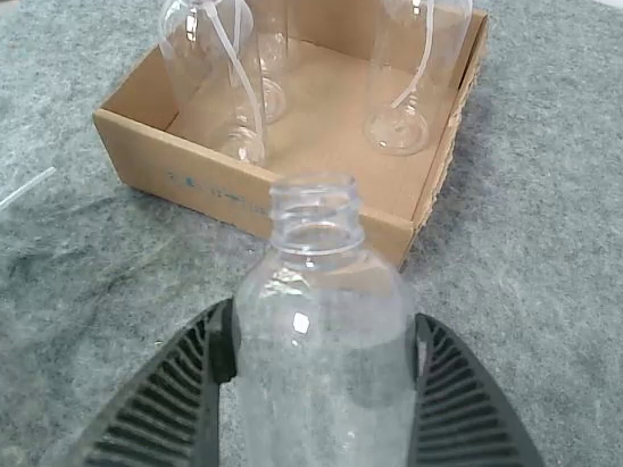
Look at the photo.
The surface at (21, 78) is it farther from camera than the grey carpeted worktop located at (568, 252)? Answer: yes
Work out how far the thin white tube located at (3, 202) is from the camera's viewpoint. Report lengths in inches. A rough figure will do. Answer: approximately 11 inches
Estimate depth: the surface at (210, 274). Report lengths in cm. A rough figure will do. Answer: approximately 25 centimeters
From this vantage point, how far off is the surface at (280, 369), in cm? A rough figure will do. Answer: approximately 12 centimeters
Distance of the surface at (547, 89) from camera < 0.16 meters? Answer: no
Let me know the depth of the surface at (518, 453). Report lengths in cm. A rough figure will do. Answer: approximately 8 centimeters
